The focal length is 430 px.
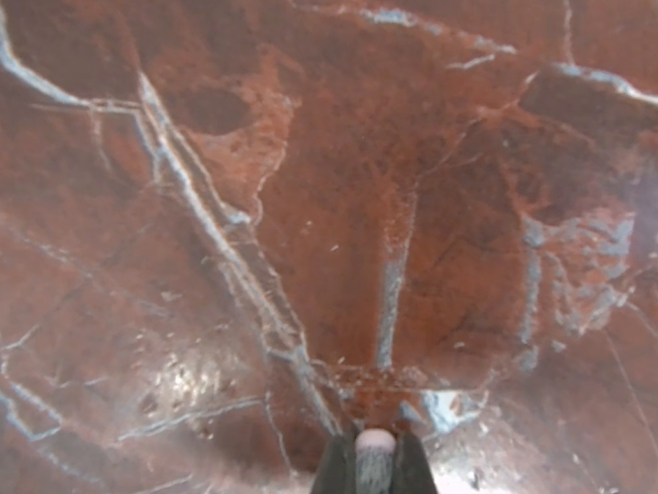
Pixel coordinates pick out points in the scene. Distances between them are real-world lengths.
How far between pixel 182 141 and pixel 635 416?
0.115m

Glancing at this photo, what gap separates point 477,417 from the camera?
0.319ft

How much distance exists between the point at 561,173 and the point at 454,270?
0.096ft

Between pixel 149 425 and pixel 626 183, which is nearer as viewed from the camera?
pixel 626 183

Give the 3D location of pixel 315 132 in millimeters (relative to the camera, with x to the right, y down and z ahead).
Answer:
(-2, -22, 88)

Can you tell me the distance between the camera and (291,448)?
0.338 feet

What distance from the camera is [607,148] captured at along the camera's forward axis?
0.082 metres

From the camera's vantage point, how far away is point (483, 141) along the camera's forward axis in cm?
8.4

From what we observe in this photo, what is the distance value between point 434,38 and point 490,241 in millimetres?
41

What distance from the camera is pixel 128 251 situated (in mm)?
97

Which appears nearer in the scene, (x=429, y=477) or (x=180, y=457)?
(x=429, y=477)

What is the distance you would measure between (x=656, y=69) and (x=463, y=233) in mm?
50

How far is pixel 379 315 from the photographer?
9.4 centimetres

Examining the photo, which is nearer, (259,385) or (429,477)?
(429,477)

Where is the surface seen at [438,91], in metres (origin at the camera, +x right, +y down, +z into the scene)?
(0.023, -0.030, 0.083)

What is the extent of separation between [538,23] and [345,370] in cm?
7.9

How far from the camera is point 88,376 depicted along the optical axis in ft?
0.340

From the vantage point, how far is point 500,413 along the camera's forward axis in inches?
3.81

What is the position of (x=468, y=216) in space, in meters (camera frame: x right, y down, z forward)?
(0.030, -0.006, 0.088)

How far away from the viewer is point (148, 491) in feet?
0.356
